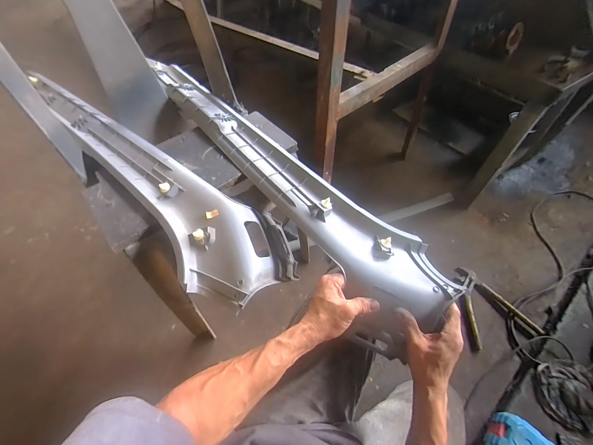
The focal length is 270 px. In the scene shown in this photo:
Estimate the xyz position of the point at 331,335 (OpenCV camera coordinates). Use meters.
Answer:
(0.049, 0.159, 0.376)

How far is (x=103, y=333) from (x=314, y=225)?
2.295ft

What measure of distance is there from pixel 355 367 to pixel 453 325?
169 mm

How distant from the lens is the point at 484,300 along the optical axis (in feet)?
2.562

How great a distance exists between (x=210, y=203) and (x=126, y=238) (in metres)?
0.144

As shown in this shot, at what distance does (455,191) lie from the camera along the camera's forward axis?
999mm

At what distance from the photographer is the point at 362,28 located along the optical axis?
1059 mm

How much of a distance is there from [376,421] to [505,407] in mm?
437

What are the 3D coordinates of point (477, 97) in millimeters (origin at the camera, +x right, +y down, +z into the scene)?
(736, -509, 1089)

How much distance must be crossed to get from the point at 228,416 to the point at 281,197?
1.059 feet

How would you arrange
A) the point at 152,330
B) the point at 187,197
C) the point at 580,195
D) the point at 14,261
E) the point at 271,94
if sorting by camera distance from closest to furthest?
1. the point at 187,197
2. the point at 152,330
3. the point at 14,261
4. the point at 580,195
5. the point at 271,94

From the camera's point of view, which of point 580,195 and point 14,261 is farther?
point 580,195

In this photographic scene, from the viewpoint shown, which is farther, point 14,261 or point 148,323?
point 14,261

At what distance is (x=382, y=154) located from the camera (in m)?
1.237

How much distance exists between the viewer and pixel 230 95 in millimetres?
643

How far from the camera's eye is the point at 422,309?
0.397m

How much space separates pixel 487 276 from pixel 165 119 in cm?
103.1

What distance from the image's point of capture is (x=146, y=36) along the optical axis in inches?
72.09

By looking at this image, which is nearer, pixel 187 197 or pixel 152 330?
pixel 187 197

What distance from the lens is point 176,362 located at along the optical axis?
2.314 feet

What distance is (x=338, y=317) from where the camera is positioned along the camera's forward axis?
0.373 meters

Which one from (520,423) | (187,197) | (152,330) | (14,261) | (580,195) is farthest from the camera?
(580,195)

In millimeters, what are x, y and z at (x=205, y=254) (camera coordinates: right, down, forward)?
(-146, 51, 430)
